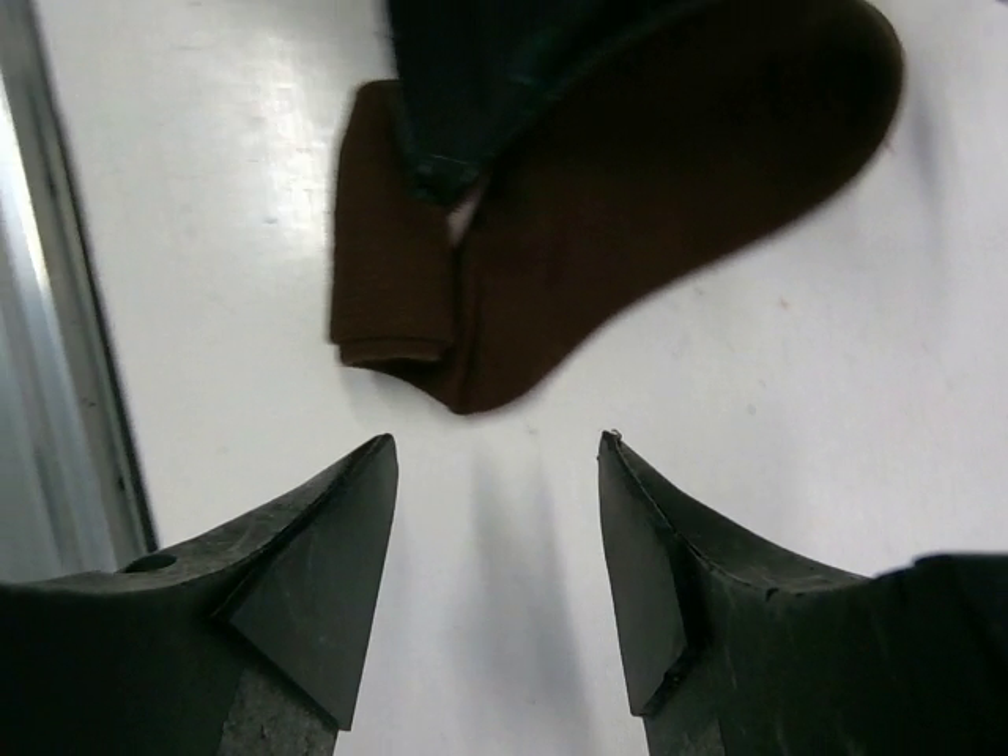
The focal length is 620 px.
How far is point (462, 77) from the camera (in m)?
0.167
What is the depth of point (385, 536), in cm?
13.8
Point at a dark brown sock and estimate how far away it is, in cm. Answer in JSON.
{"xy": [715, 129], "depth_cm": 21.5}
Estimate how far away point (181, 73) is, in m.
0.207
